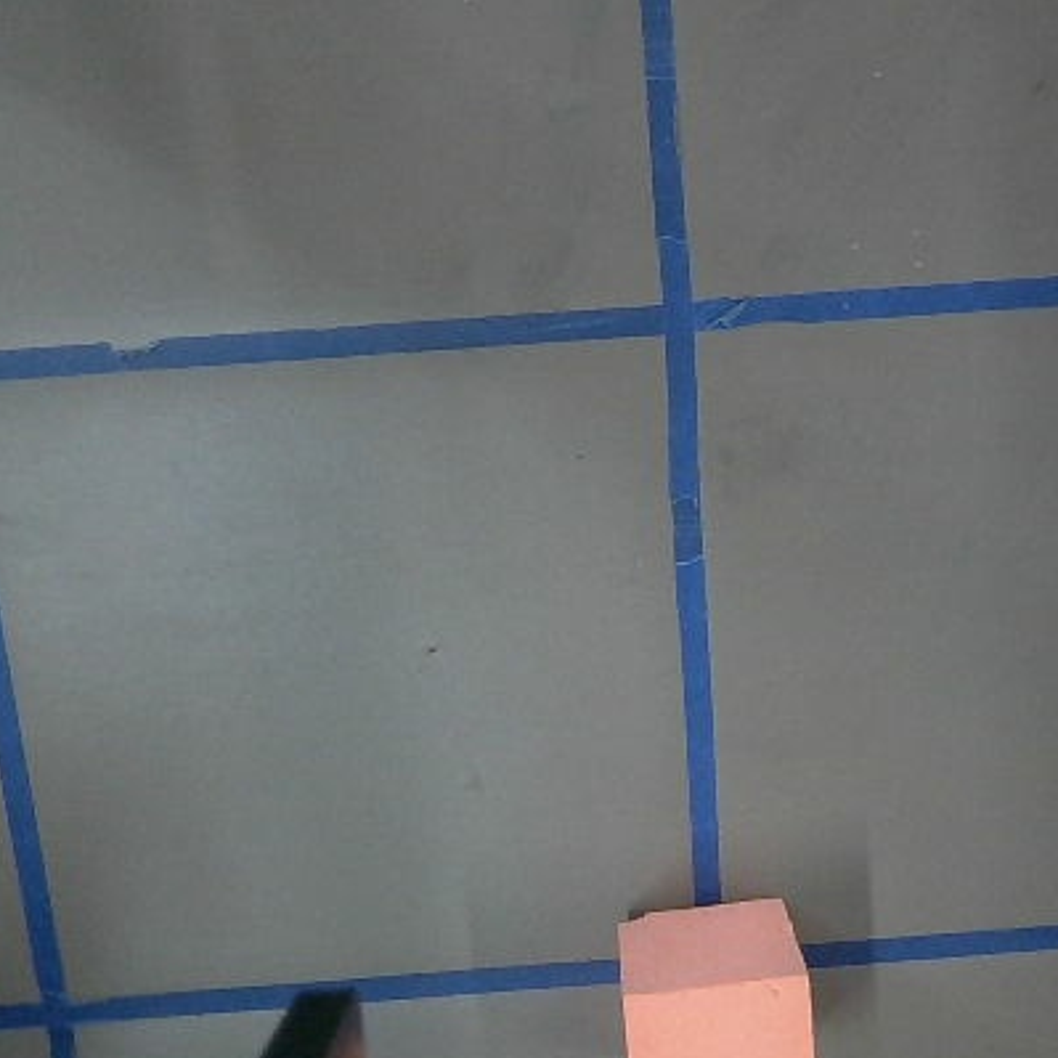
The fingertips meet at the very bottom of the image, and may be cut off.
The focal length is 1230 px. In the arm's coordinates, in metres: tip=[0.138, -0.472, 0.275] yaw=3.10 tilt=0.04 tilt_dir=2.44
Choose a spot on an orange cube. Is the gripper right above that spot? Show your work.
Orange cube: pixel (714, 977)
Going straight down, the gripper lands at: (652, 626)
Offset right in the picture ≈ 0.017 m
Offset up in the picture ≈ -0.109 m
Picture right, in the arm's axes = (cos(yaw), sin(yaw)) = (cos(3.10), sin(3.10)) = (-0.999, 0.042)
Picture up, in the arm's axes = (-sin(yaw), cos(yaw)) = (-0.042, -0.999)
Move = offset right * picture right + offset up * picture up = 0.017 * (-0.999, 0.042) + (-0.109) * (-0.042, -0.999) = (-0.012, 0.110) m
Target = tip + move = (0.138, -0.472) + (-0.012, 0.110) = (0.126, -0.362) m
Distance to move = sqrt((-0.012)^2 + 0.110^2) = 0.111 m
Lined up (within 0.02 m)? 0.111 >= 0.02, so no
